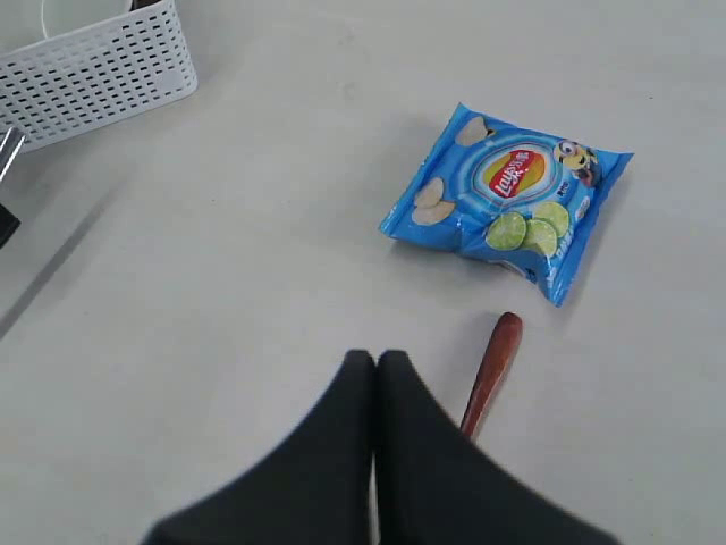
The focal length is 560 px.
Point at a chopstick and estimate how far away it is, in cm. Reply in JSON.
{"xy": [505, 340], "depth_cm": 34.1}
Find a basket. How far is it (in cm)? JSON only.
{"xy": [72, 84], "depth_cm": 41.2}
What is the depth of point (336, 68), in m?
0.480
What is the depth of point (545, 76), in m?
0.463
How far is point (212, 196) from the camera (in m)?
0.417
